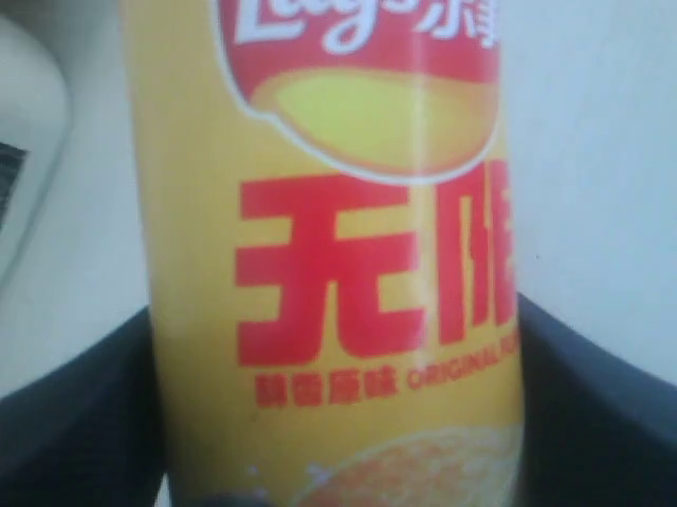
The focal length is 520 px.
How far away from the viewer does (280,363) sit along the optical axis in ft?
0.235

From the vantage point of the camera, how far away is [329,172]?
7.1 centimetres

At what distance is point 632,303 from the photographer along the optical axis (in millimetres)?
251

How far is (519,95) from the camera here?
258 mm

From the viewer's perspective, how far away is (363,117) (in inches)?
2.82

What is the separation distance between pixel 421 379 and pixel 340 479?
1.7cm

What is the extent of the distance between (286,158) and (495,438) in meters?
0.054

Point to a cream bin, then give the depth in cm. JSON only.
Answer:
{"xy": [26, 116], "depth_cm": 24.2}

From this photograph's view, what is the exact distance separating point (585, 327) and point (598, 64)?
0.418 ft

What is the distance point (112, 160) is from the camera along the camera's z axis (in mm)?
292

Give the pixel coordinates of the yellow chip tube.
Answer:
(327,265)

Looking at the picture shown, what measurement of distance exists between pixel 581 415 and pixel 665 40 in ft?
0.796

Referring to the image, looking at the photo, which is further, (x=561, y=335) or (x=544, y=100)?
(x=544, y=100)

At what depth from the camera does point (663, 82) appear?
0.251 m

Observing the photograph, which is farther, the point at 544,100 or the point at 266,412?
the point at 544,100

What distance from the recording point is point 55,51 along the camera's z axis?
27.6 cm

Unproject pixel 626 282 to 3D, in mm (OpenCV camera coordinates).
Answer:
(139, 25, 252)

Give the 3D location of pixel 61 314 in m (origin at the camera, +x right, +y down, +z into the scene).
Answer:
(-0.154, 0.047, 0.294)

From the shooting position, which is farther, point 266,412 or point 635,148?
point 635,148
